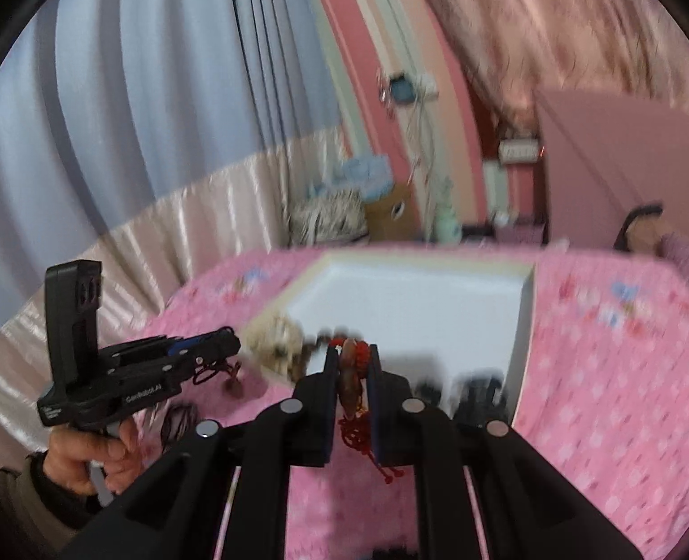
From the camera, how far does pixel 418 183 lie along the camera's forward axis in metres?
0.997

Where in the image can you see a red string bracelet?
[354,382]

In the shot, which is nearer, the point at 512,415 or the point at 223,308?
the point at 512,415

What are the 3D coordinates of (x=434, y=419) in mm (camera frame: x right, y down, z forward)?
(25, 39, 67)

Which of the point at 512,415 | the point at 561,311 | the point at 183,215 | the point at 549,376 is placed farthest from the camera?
the point at 183,215

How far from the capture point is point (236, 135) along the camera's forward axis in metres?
0.610

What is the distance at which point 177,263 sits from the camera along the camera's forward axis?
57.6 cm

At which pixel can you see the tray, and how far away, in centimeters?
[421,300], 32.4 centimeters

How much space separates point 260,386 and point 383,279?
0.703 feet

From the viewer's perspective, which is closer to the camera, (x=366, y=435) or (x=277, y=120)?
(x=366, y=435)

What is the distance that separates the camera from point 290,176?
0.809 meters

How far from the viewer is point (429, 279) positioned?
344 mm

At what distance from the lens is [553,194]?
0.640 metres

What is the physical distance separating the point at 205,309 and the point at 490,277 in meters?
0.476

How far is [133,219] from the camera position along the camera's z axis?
1.475ft

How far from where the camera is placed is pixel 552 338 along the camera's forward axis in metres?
0.205

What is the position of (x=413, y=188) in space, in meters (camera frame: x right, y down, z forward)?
(0.268, -0.359, 1.020)

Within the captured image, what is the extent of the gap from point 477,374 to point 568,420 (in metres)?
0.099

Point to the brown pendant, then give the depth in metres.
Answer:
(234, 386), 0.292 metres

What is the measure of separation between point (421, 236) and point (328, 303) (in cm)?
82.7
